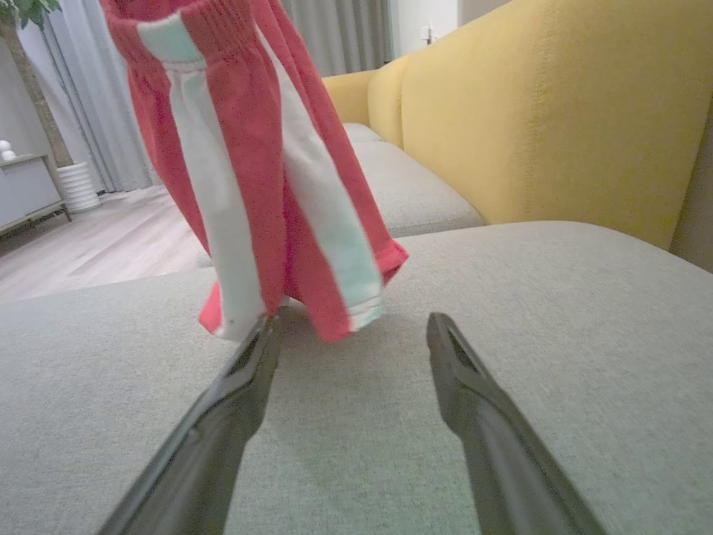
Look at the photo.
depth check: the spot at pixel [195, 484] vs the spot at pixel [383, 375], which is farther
The spot at pixel [383, 375] is farther.
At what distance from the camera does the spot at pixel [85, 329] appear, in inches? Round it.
The depth is 14 inches.
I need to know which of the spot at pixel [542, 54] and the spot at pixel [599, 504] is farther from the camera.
The spot at pixel [542, 54] is further.
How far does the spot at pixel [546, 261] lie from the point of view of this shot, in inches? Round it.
I'd say 15 inches.
